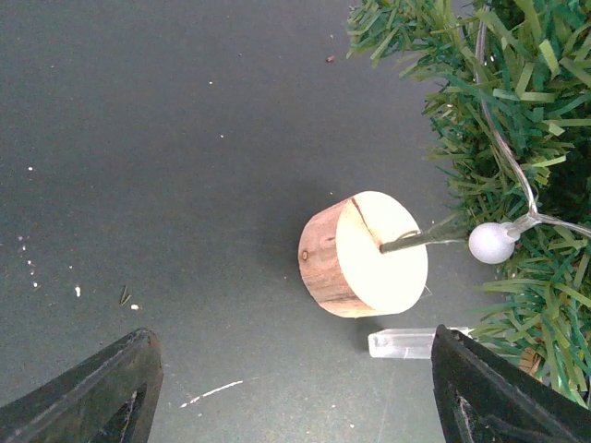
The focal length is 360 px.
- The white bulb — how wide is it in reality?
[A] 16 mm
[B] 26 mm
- [A]
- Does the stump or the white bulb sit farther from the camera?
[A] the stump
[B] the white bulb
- [A]
